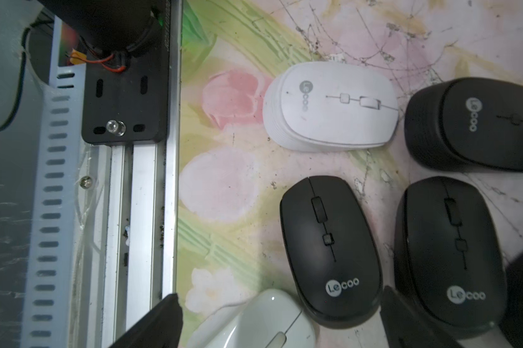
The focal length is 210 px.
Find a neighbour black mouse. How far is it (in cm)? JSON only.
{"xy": [478, 123], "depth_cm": 13.1}
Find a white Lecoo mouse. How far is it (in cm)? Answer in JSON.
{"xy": [329, 103], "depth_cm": 14.2}
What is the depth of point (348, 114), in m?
0.143
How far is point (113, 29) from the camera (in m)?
0.158
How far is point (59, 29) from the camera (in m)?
0.196
